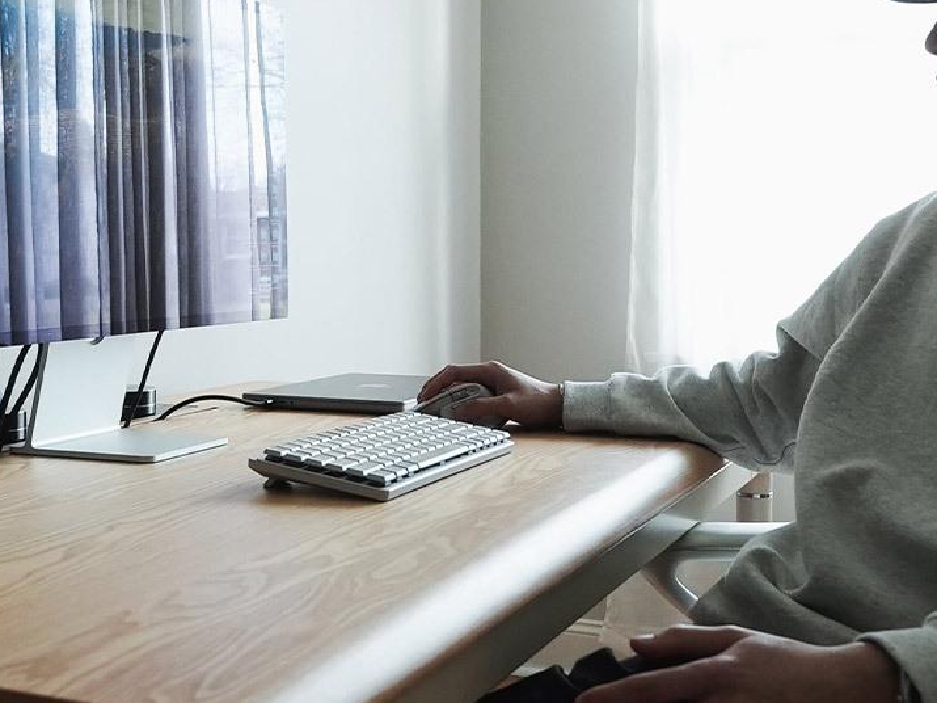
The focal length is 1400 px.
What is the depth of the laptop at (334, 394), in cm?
173.9
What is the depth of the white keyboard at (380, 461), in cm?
123.2
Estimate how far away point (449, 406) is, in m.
1.602
